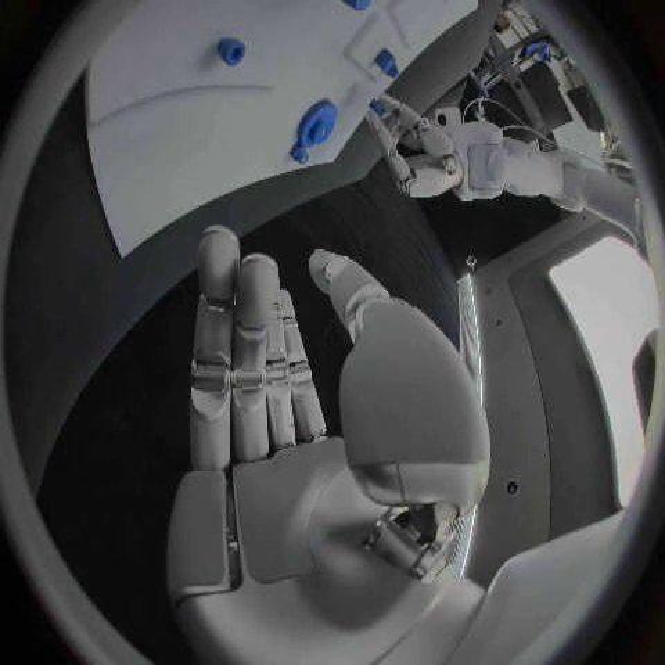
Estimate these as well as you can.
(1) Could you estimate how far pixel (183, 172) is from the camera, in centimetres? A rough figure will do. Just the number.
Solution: 11
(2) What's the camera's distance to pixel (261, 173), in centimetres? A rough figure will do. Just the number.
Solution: 20
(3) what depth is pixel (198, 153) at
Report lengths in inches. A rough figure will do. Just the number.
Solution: 4
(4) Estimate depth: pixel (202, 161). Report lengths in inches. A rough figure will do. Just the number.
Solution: 5
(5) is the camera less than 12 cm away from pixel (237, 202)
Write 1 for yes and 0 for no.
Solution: 0
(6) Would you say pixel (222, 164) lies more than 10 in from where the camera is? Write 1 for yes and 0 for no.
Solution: 0
